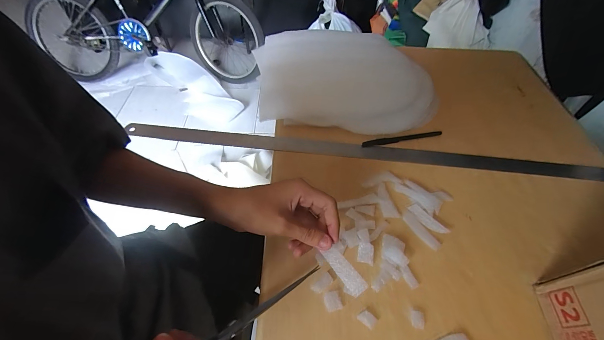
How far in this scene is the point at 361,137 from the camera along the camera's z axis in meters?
0.451

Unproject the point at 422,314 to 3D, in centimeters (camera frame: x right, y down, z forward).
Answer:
(13.6, 16.4, 29.7)

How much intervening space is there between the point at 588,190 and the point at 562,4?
1.703 feet

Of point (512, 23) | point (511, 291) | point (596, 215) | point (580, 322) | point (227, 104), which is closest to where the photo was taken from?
point (580, 322)

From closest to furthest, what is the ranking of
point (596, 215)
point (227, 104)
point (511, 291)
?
point (511, 291) < point (596, 215) < point (227, 104)

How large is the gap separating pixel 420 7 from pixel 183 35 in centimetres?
150.2

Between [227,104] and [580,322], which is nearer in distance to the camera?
[580,322]

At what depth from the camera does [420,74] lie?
0.518m

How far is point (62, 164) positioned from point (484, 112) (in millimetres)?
645

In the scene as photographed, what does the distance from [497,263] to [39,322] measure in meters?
0.471

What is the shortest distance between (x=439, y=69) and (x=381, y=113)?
0.244 meters

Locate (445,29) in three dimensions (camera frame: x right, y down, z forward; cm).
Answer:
(59.6, -58.2, 108.6)

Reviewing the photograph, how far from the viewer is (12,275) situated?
18.3 cm

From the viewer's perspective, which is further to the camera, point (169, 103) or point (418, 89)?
point (169, 103)

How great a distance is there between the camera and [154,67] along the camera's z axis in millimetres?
1784

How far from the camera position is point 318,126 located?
1.504 feet

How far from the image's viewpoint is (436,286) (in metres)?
0.317

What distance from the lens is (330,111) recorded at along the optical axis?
1.491ft

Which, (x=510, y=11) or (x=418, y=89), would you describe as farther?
(x=510, y=11)

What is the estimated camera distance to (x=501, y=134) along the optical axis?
47.7cm

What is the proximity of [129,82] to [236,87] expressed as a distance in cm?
68.3

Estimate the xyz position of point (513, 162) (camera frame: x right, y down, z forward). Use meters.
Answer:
(0.352, -0.013, 0.436)

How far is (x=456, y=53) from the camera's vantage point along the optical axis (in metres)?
0.622
